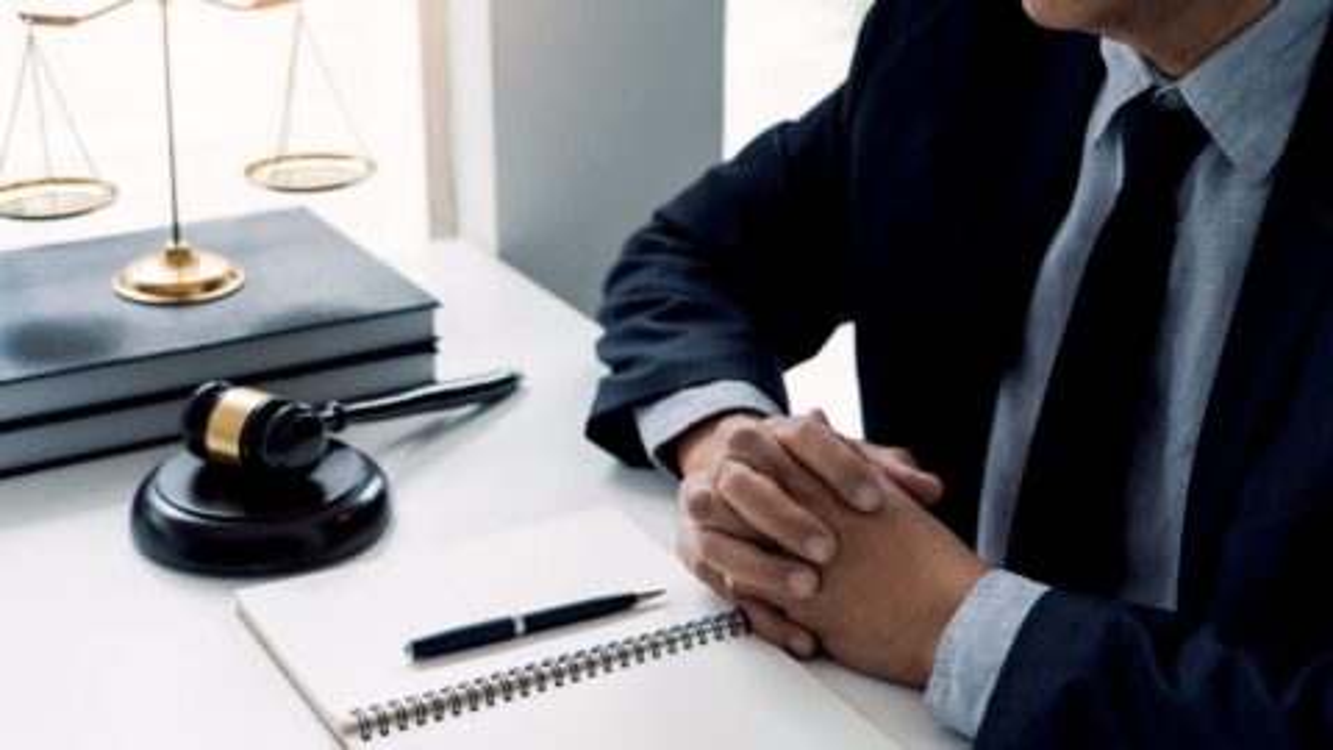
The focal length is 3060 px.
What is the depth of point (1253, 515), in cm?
144.2
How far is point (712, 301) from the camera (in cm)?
171.1
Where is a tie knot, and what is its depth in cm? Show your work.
Pixel: (1159, 143)
Endpoints: (1153, 93), (1156, 187)
Span in pixels = √((1156 − 1153)² + (187 − 93)²) = 94 px
True span ≈ 4.8 cm
Depth = focal length × true span / span in pixels = 3060 × 4.8 / 94 = 156.3 cm
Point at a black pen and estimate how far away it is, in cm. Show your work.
Pixel: (520, 623)
Endpoints: (406, 651), (665, 593)
Span in pixels = √((665 − 406)² + (651 − 593)²) = 265 px
True span ≈ 12.5 cm
Depth = focal length × true span / span in pixels = 3060 × 12.5 / 265 = 144.3 cm
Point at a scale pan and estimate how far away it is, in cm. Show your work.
Pixel: (309, 170)
Endpoints: (245, 173), (373, 168)
Span in pixels = √((373 − 245)² + (173 − 168)²) = 128 px
True span ≈ 7.6 cm
Depth = focal length × true span / span in pixels = 3060 × 7.6 / 128 = 181.7 cm
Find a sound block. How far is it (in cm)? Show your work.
Pixel: (259, 515)
Endpoints: (131, 523), (387, 506)
Span in pixels = √((387 − 131)² + (523 − 506)²) = 257 px
True span ≈ 12.9 cm
Depth = focal length × true span / span in pixels = 3060 × 12.9 / 257 = 153.6 cm
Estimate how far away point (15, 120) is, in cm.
195.4
